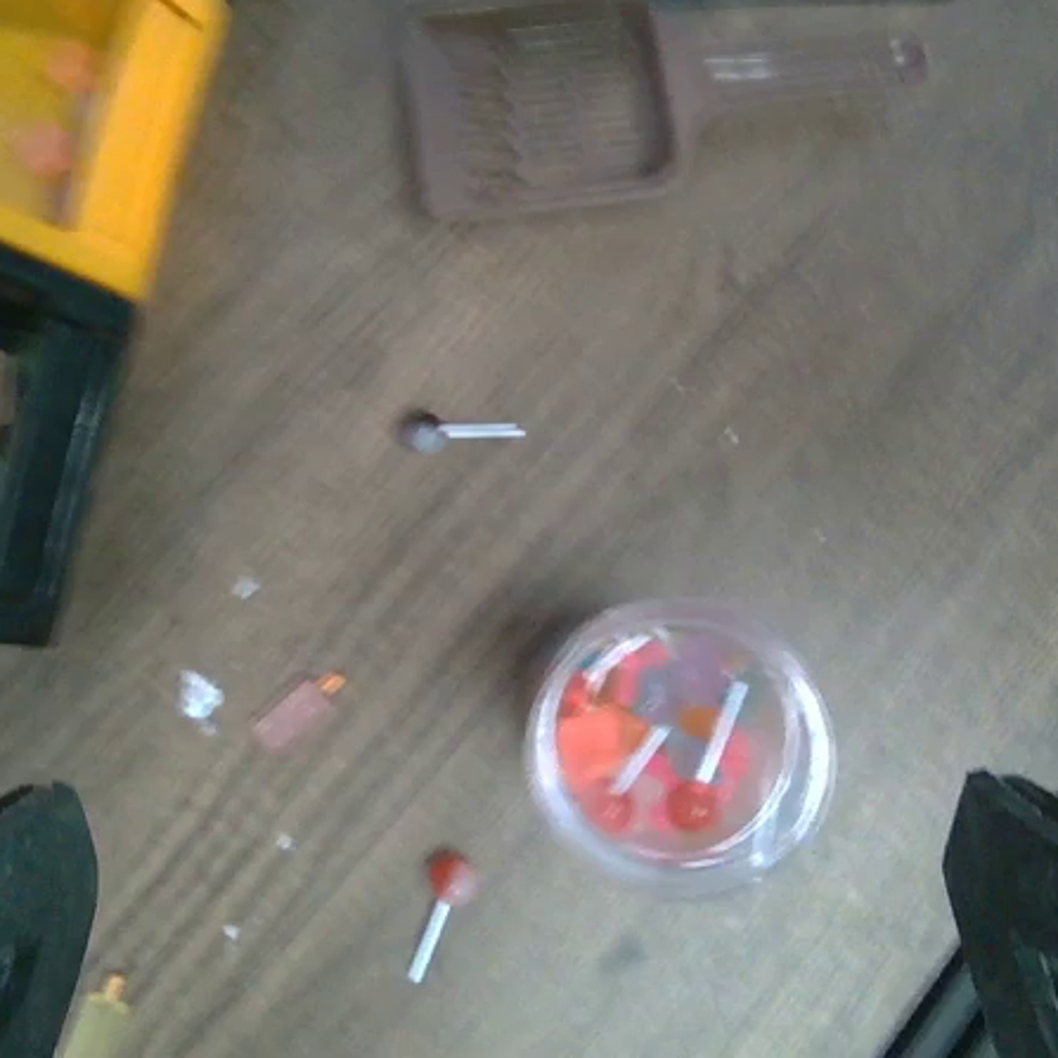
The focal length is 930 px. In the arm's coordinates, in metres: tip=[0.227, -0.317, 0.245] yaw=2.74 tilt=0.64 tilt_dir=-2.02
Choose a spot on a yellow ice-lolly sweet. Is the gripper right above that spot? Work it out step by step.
Yellow ice-lolly sweet: at (105, 1023)
Spot straight below the gripper: (503, 737)
Error right in the picture ≈ -0.133 m
Error up in the picture ≈ -0.090 m
Picture right, in the arm's axes = (cos(yaw), sin(yaw)) = (cos(2.74), sin(2.74)) = (-0.920, 0.391)
Picture up, in the arm's axes = (-sin(yaw), cos(yaw)) = (-0.391, -0.920)
Move = error right × picture right + error up × picture up = -0.133 × (-0.920, 0.391) + (-0.090) × (-0.391, -0.920) = (0.158, 0.031) m
Target = tip + move = (0.227, -0.317) + (0.158, 0.031) = (0.385, -0.286) m
Distance to move = √(0.158² + 0.031²) = 0.161 m
Lined up (within 0.02 m)? 0.161 ≥ 0.02, so no
